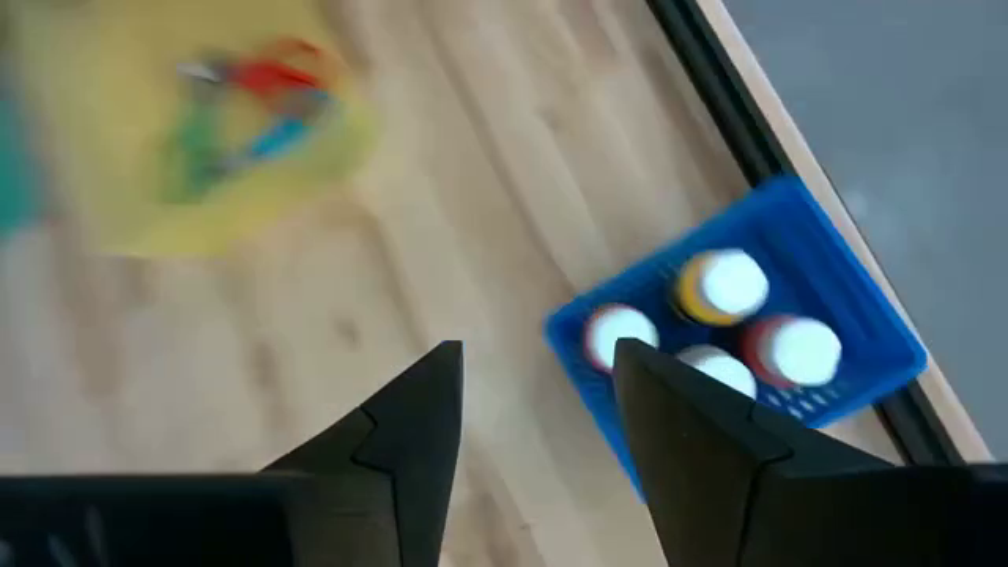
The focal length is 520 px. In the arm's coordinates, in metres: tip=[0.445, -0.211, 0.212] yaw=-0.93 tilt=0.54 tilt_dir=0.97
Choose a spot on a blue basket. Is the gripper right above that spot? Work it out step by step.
Blue basket: pixel (775, 226)
Where the gripper would land: (580, 360)
Error right in the image ≈ 0.110 m
Error up in the image ≈ 0.076 m
Image right, in the arm's axes = (cos(yaw), sin(yaw)) = (cos(-0.93), sin(-0.93)) = (0.598, -0.802)
Image up, in the arm's axes = (-sin(yaw), cos(yaw)) = (0.802, 0.598)
Move = error right × image right + error up × image up = 0.110 × (0.598, -0.802) + 0.076 × (0.802, 0.598) = (0.127, -0.043) m
New position = tip + move = (0.445, -0.211) + (0.127, -0.043) = (0.572, -0.254) m
Length of the move = √(0.127² + (-0.043)²) = 0.134 m
Lined up (within 0.02 m)? 0.134 ≥ 0.02, so no
